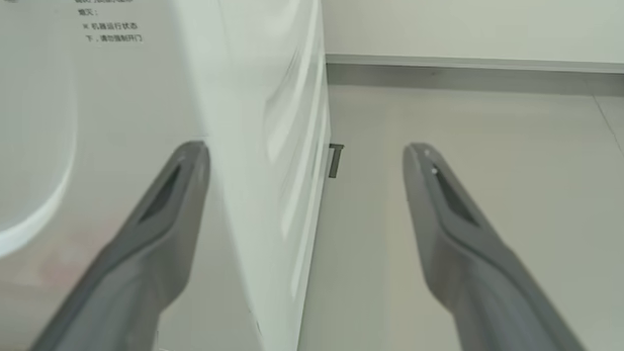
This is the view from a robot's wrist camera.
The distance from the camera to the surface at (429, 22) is 0.778 m.
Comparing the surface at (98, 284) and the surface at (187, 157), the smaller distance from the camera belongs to the surface at (98, 284).
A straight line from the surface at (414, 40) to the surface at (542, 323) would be 0.786 m long.
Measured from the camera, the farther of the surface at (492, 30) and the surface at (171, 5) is the surface at (492, 30).
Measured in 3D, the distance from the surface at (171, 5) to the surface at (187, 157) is 0.136 m.
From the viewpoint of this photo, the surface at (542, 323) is 0.069 m away.
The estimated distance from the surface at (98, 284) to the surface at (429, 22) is 0.785 m.
